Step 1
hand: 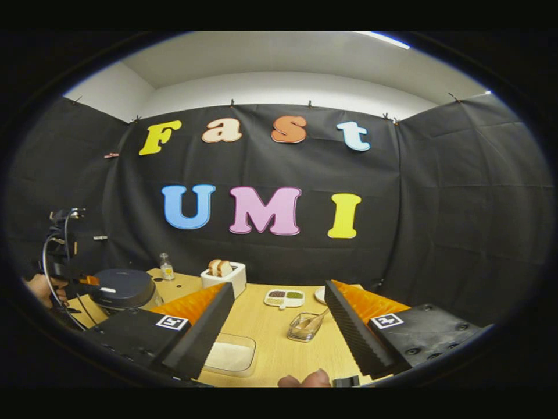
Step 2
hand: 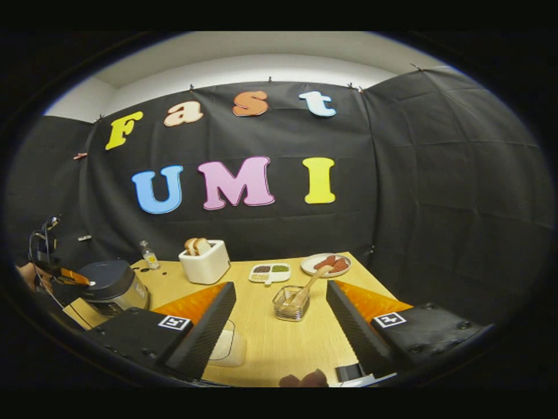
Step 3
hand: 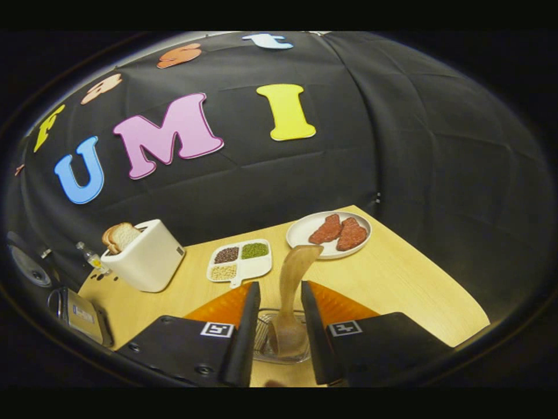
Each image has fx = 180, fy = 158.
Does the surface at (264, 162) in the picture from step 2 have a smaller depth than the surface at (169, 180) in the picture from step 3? No.
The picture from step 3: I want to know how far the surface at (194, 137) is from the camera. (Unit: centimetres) Roughly 43.4 centimetres.
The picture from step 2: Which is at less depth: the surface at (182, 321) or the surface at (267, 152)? The surface at (182, 321).
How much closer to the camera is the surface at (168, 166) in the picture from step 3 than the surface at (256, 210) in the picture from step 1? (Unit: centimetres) 38.1 centimetres.
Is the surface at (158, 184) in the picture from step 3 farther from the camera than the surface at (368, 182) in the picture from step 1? No.
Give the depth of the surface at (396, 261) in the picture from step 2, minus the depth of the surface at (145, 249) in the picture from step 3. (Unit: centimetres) 52.0 centimetres.
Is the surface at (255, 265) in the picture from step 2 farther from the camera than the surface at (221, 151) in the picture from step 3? Yes.
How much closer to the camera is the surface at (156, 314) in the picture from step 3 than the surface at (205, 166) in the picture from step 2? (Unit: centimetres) 54.7 centimetres.
